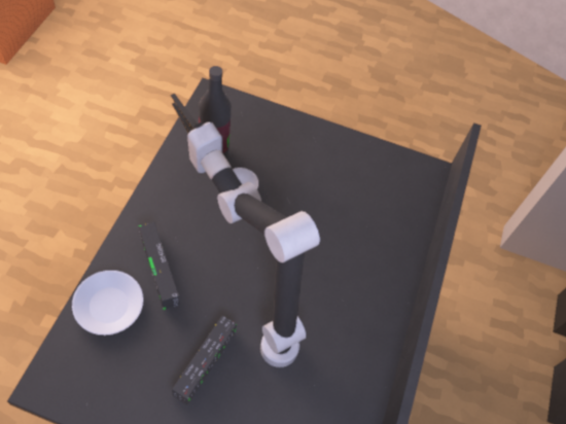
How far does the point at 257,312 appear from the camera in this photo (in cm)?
143.4

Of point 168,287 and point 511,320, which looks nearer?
point 168,287

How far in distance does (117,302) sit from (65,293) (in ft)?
3.50

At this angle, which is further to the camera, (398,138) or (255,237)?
(398,138)

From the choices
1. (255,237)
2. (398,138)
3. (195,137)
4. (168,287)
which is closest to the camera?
(195,137)

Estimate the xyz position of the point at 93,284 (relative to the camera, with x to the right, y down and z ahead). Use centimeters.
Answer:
(-41.9, 16.0, 141.2)

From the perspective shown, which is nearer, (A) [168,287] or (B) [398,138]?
(A) [168,287]

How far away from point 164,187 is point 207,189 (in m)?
0.11

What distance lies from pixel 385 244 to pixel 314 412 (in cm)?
44.3

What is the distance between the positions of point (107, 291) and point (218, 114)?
46.9cm

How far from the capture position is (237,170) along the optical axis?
1599mm

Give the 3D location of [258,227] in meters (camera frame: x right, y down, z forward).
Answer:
(-0.042, 0.028, 1.117)

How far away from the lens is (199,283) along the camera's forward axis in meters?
1.46

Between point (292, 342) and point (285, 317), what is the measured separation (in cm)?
10.1

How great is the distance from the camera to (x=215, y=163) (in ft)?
4.14

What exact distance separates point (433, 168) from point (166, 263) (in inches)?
29.41

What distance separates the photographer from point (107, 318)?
1385 millimetres

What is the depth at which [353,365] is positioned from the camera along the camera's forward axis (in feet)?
4.57

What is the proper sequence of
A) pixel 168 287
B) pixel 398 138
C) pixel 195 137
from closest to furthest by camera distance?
1. pixel 195 137
2. pixel 168 287
3. pixel 398 138

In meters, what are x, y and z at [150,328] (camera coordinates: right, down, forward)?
(-0.286, 0.252, 1.387)

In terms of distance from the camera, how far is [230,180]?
1251 mm

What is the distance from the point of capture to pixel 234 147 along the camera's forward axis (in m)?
1.67

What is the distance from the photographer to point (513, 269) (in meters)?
2.63
